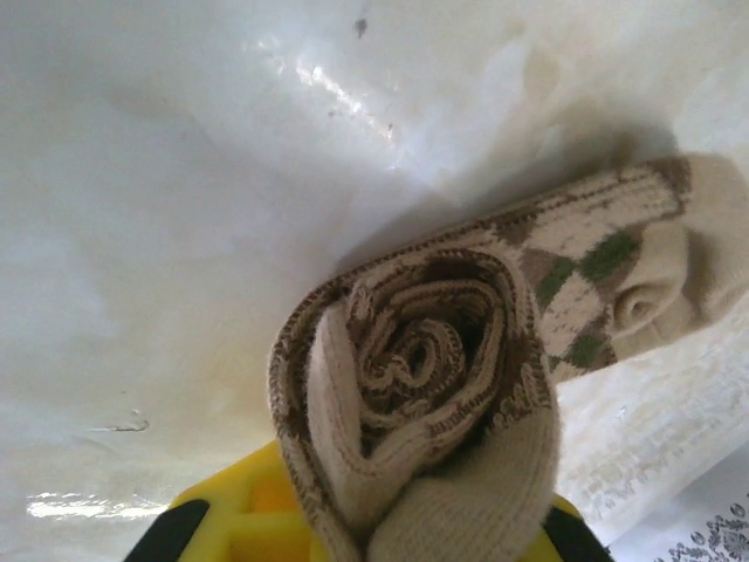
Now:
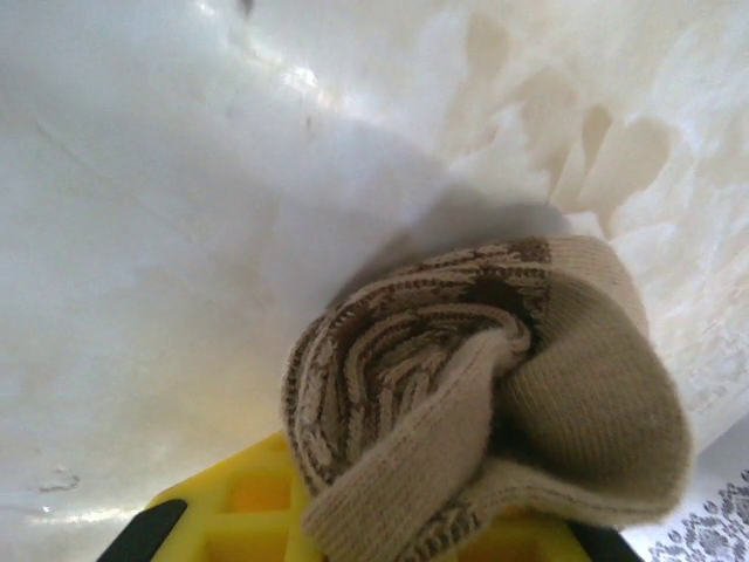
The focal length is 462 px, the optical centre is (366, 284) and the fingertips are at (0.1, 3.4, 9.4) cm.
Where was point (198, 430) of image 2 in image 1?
[251, 391]
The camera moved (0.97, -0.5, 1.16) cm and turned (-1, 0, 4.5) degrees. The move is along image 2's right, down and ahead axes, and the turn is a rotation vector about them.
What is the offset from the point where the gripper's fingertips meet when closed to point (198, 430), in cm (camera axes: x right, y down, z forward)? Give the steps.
In image 1: (251, 391)
Lens distortion: small
Without the rotation = (251, 391) rotated by (1, 0, -4.5) degrees = (260, 391)
Shift in x = 260 - 198 = 62 px
Pixels from centre = 260 - 366 = -106 px
Depth = (focal length × move right - pixels from centre × move ahead) / shift = (462 × 0.97 - (-106) × 1.16) / 62 = (448.14 - (-122.96)) / 62 = 571.1 / 62 = 9.2 cm
Right of the camera = (x - centre x) × depth / focal length = (198 - 366) × 9.2 / 462 = -3.3 cm
Down from the camera = (y - centre y) × depth / focal length = (430 - 284) × 9.2 / 462 = 2.9 cm
Offset = (right, down, depth) - fingertips = (-3.3, 2.9, 9.2) - (0.1, 3.4, 9.4) = (-3.4, -0.5, -0.2) cm
Is that point where the fingertips would close? maybe
